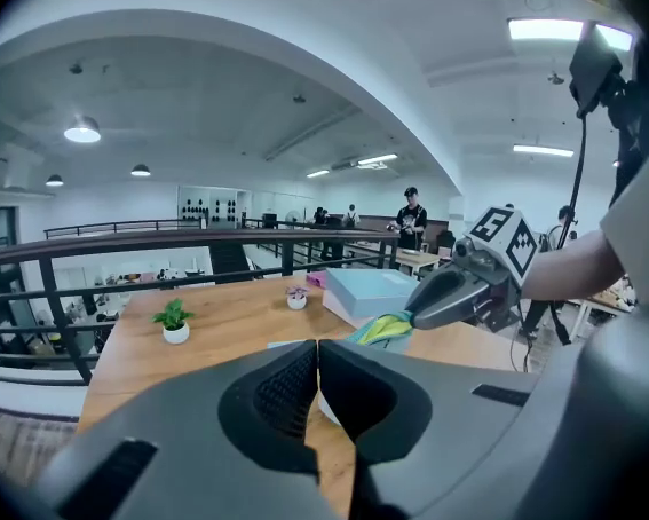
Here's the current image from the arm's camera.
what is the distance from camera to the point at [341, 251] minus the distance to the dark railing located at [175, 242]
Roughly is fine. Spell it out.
One hundred ninety-eight centimetres
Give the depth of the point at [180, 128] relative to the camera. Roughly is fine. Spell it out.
Two hundred ninety-one centimetres
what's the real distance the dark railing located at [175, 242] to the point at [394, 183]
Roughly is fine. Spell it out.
Five hundred seventy-one centimetres
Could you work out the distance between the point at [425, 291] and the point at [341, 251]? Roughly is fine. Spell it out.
Two hundred thirty-five centimetres
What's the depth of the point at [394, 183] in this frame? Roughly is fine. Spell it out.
Four hundred ninety-seven centimetres
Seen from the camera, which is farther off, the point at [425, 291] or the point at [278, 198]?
The point at [278, 198]
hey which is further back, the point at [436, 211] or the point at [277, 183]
The point at [277, 183]
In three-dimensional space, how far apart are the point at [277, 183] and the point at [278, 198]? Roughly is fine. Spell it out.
Fifty-seven centimetres
